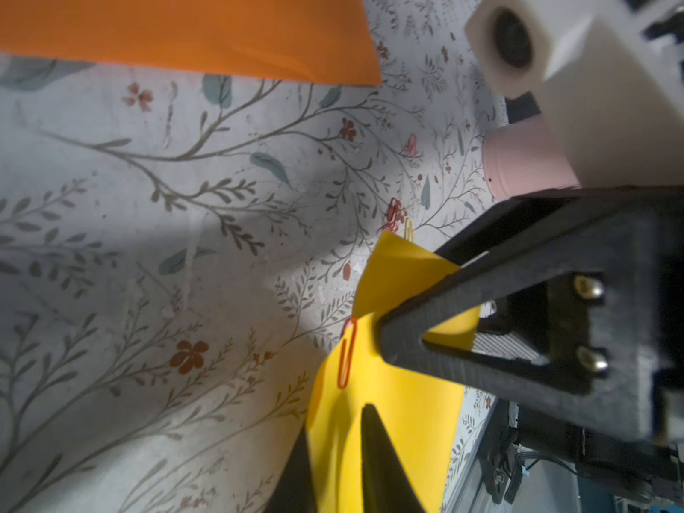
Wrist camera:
[INFO] depth reading for the orange paperclip at (347,353): 0.10 metres.
[INFO] distance between the orange paperclip at (347,353) and point (36,148): 0.12 metres.
[INFO] point (17,58) depth value: 0.09 metres.
[INFO] point (36,148) z-depth: 0.10 metres.
[INFO] point (36,340) ↔ point (629,380) distance: 0.18 metres.
